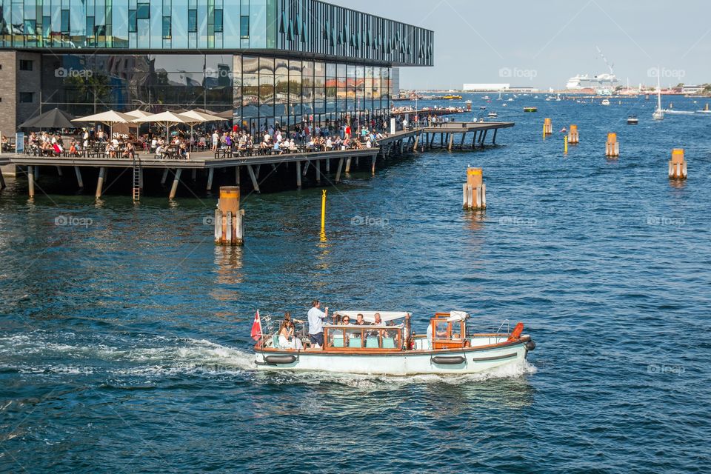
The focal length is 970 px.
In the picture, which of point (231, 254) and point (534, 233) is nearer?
point (231, 254)

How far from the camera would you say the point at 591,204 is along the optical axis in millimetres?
76000

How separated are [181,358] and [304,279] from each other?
1259 cm

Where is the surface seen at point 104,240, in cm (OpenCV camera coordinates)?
(-1397, 19, 5416)

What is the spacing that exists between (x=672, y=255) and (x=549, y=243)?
24.1 feet

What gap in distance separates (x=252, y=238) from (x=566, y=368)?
26.0 metres

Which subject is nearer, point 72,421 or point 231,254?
point 72,421

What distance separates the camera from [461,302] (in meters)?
42.4

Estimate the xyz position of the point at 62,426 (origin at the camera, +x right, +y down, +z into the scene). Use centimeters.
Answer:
(-855, 555, 2838)

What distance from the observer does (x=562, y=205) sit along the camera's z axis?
247 feet

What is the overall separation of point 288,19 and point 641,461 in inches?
2293

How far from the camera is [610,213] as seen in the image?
2805 inches

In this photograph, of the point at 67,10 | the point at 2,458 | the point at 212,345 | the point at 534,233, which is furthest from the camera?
the point at 67,10

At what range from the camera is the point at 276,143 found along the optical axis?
7388 cm

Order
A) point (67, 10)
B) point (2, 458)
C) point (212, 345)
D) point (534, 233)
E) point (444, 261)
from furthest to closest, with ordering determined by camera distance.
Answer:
point (67, 10), point (534, 233), point (444, 261), point (212, 345), point (2, 458)

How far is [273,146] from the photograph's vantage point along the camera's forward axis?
2891 inches

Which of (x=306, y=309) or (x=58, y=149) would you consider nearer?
(x=306, y=309)

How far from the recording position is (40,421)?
28.7m

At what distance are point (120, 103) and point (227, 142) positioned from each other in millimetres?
11282

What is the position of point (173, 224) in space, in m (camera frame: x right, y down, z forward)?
(-11.13, -0.79, 59.50)

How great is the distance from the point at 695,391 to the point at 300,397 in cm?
1289

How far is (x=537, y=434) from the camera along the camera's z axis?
28375mm

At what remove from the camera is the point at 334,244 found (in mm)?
54844
